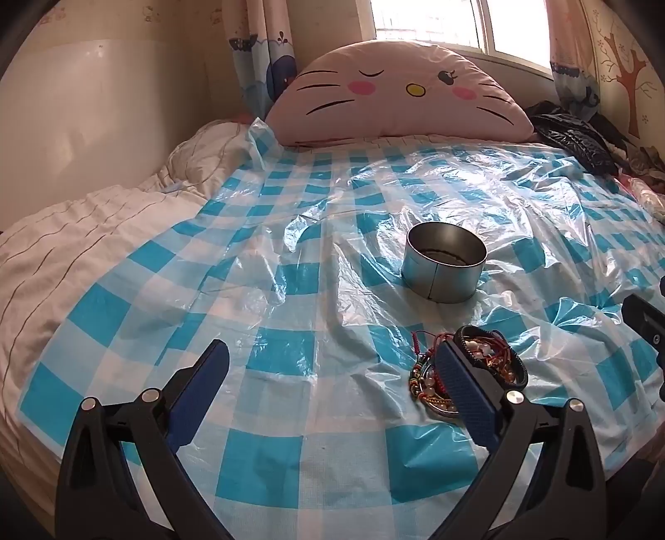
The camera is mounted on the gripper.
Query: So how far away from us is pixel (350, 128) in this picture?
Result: 0.824 m
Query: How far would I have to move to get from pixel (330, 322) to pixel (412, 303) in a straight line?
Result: 0.088 m
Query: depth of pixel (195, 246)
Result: 0.331 m
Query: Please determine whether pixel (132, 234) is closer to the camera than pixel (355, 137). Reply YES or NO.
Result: YES
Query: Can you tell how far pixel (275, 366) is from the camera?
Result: 0.205 m
